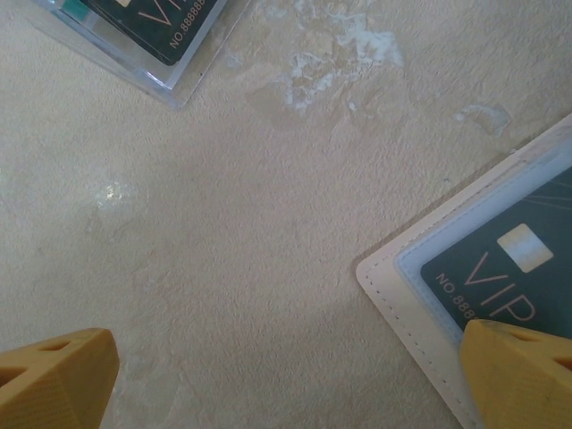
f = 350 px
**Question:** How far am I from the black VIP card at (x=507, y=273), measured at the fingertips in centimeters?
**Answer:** 6.3 centimeters

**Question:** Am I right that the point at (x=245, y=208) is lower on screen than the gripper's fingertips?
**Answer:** no

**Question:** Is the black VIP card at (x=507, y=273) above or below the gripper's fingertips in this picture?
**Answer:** above

